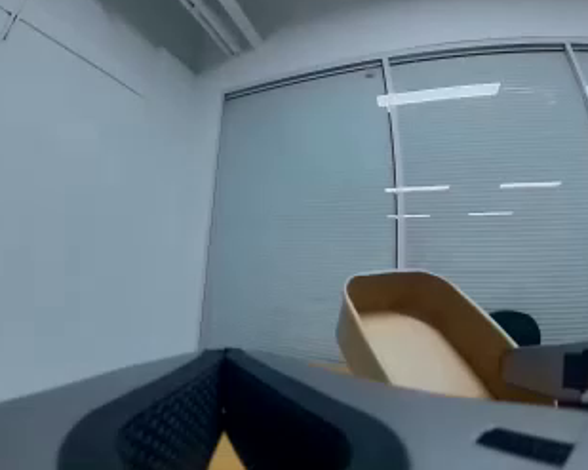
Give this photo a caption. A gripper's view of a tilted tan container in front of glass panels.
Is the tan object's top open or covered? Its top is open, showing the inside.
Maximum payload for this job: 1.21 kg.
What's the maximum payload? 1.21 kg
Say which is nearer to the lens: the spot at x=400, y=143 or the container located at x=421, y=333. the container located at x=421, y=333
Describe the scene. A tan, open container with rounded corners is tilted near a dark gripper in a room. Behind it are large glass panels with horizontal lines and reflections of ceiling lights. A plain white wall stands on the left.
